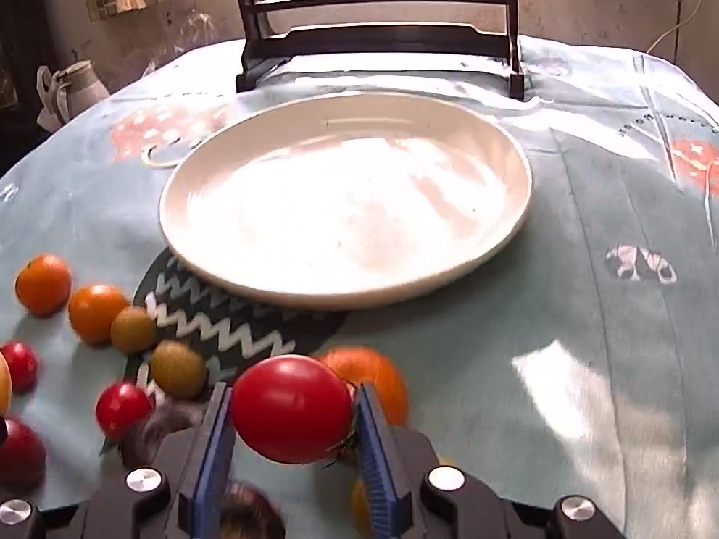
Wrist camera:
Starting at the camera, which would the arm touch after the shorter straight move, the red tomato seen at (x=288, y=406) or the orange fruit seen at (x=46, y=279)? the red tomato
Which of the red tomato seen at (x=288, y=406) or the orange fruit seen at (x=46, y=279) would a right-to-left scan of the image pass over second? the orange fruit
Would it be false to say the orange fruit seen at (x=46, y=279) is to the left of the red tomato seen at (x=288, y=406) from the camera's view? no
